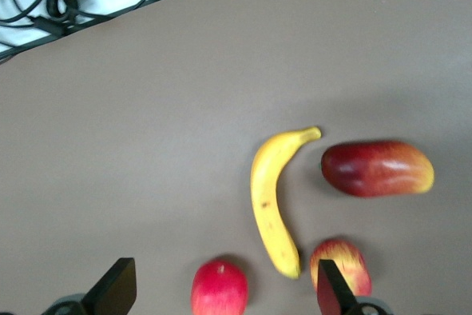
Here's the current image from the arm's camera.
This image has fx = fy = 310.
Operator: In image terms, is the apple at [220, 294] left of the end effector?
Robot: yes
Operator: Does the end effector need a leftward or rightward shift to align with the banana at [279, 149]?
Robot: Pretty sure it's right.
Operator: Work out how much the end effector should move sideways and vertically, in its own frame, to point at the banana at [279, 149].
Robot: It's 5.0 cm to the right and 5.5 cm up in the gripper's frame.
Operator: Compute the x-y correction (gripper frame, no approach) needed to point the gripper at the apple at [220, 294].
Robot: The in-plane displacement from the gripper axis to the apple at [220, 294] amounts to 2.1 cm to the left and 11.8 cm down.
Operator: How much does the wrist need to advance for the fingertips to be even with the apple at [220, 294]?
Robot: The apple at [220, 294]: 19.6 cm.
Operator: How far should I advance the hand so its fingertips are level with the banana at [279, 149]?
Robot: Still 21.1 cm.
